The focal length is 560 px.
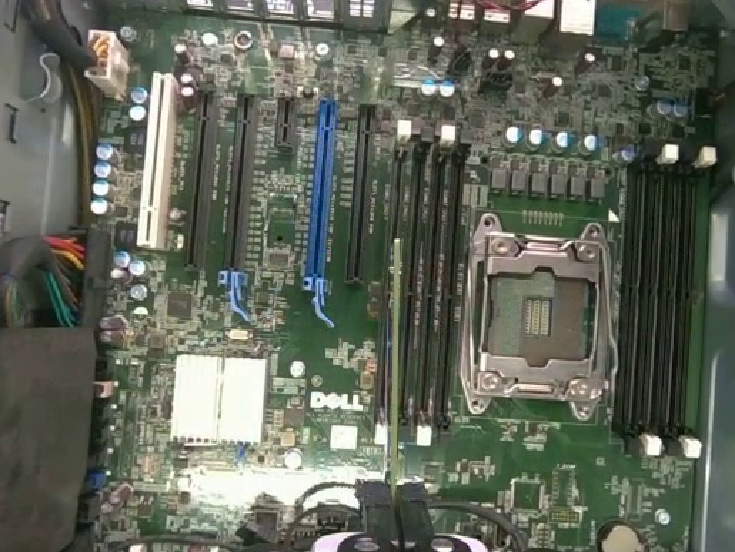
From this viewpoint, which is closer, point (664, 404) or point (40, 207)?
point (40, 207)

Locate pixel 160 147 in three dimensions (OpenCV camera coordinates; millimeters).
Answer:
(-102, -63, 276)

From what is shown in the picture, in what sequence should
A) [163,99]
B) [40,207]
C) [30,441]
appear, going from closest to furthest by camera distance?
[30,441] < [40,207] < [163,99]

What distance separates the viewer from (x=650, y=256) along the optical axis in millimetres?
295

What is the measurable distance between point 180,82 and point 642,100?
244 mm

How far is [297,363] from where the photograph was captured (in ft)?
0.934

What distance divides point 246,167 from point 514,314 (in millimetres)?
157

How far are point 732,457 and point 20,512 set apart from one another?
12.42 inches

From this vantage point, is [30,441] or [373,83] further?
[373,83]

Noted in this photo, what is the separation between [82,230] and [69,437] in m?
0.094

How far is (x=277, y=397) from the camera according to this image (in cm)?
28.3

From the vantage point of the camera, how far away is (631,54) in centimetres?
30.5

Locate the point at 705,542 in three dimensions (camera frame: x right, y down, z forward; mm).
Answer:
(174, 138, 284)

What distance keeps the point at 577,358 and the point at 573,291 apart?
3.5cm

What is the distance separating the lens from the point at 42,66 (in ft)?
0.783

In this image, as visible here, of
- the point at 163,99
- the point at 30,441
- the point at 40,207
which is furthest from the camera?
the point at 163,99

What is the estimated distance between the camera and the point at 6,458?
0.628ft

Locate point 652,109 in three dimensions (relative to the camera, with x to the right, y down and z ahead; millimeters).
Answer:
(151, -89, 299)

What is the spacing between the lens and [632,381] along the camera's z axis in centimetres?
29.1

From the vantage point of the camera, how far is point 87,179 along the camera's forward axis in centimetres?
28.1

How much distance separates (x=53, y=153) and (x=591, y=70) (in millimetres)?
274

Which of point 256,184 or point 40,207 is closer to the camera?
point 40,207

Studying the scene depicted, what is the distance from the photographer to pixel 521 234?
29.3 cm
